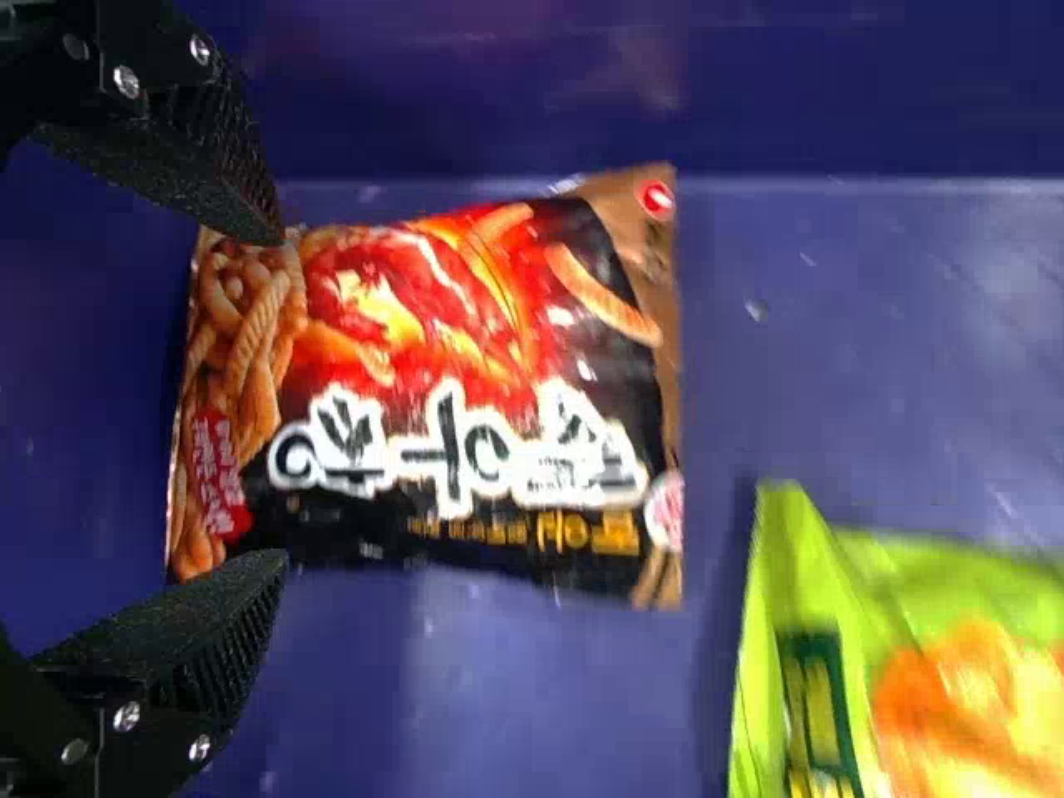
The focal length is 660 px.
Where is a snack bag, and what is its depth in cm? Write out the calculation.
Location: (441, 389)
Edge pixels: (183, 385), (677, 385)
Span in the image = 677 - 183 = 494 px
True span ≈ 19.3 cm
Depth = focal length · true span / span in the image = 660 · 19.3 / 494 = 25.8 cm
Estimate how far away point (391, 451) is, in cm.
24.1
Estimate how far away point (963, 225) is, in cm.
25.7
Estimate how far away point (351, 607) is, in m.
0.280
